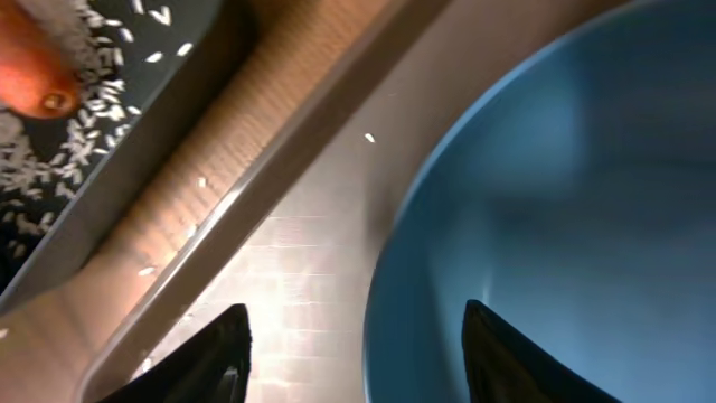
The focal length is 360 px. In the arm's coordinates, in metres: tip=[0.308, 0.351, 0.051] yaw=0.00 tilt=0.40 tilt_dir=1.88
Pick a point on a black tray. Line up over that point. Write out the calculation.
Black tray: pixel (38, 255)
Where the gripper would land: (372, 277)
Offset right in the picture ≈ -0.121 m
Offset up in the picture ≈ 0.012 m
Picture right, in the arm's axes = (cos(yaw), sin(yaw)) = (cos(0.00), sin(0.00)) = (1.000, 0.000)
Picture up, in the arm's axes = (-sin(yaw), cos(yaw)) = (0.000, 1.000)
Move = offset right · picture right + offset up · picture up = -0.121 · (1.000, 0.000) + 0.012 · (0.000, 1.000) = (-0.121, 0.012) m
Goal = tip + move = (0.308, 0.351) + (-0.121, 0.012) = (0.187, 0.363) m
Distance to move = √((-0.121)² + 0.012²) = 0.122 m
Lined up before the move (within 0.02 m)? 0.122 ≥ 0.02, so no
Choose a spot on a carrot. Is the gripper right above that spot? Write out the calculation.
Carrot: pixel (38, 83)
Where the gripper would land: (372, 277)
Offset right in the picture ≈ -0.127 m
Offset up in the picture ≈ 0.077 m
Picture right, in the arm's axes = (cos(yaw), sin(yaw)) = (cos(0.00), sin(0.00)) = (1.000, 0.000)
Picture up, in the arm's axes = (-sin(yaw), cos(yaw)) = (0.000, 1.000)
Move = offset right · picture right + offset up · picture up = -0.127 · (1.000, 0.000) + 0.077 · (0.000, 1.000) = (-0.127, 0.077) m
Goal = tip + move = (0.308, 0.351) + (-0.127, 0.077) = (0.181, 0.428) m
Distance to move = √((-0.127)² + 0.077²) = 0.149 m
Lined up (within 0.02 m)? 0.149 ≥ 0.02, so no
